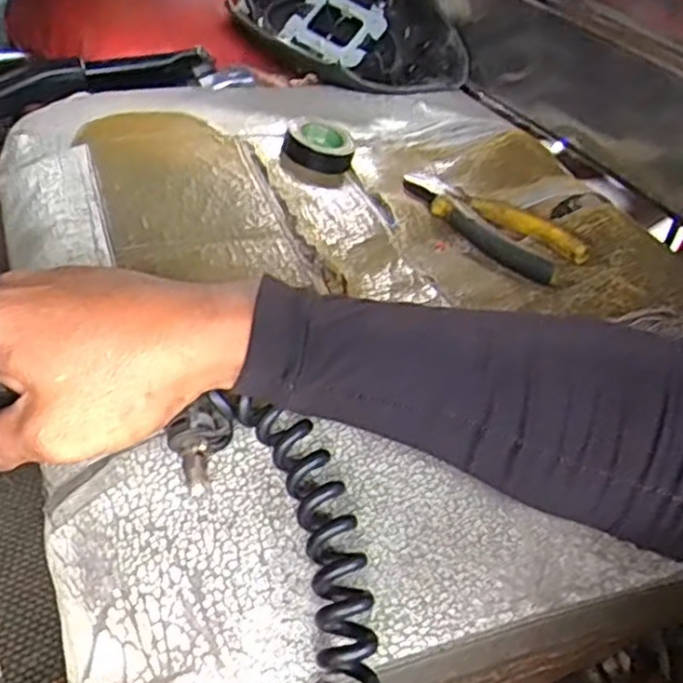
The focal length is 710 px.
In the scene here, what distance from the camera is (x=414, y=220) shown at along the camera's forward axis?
0.50m

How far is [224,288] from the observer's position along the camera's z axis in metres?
0.28

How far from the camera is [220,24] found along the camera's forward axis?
27.60 inches

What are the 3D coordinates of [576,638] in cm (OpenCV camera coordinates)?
(10.1, 12.8, 30.6)

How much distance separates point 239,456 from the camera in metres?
0.31

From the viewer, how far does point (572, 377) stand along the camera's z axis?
277mm

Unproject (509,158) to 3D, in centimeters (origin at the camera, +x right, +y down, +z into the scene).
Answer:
(13.8, -15.0, 58.5)

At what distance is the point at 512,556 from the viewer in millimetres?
302

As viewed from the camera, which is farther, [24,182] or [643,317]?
[24,182]

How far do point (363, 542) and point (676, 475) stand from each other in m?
0.12

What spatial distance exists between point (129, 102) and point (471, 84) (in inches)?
13.35

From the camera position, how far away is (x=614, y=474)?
0.905ft

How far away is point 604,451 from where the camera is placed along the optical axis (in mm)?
273

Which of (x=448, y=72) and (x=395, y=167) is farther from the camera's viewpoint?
(x=448, y=72)

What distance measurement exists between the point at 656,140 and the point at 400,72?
0.24 m

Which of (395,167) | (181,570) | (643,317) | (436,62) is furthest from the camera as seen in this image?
(436,62)

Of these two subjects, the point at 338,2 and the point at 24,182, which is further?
the point at 338,2

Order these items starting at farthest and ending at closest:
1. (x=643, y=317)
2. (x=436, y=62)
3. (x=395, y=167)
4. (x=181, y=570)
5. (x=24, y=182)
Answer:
(x=436, y=62) → (x=395, y=167) → (x=24, y=182) → (x=643, y=317) → (x=181, y=570)

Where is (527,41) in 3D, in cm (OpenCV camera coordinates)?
(17.5, -28.4, 67.5)

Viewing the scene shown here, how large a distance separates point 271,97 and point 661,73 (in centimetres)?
32.1

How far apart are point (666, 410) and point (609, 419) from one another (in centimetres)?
2.1

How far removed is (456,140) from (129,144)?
10.58 inches

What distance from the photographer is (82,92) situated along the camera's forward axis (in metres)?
0.61
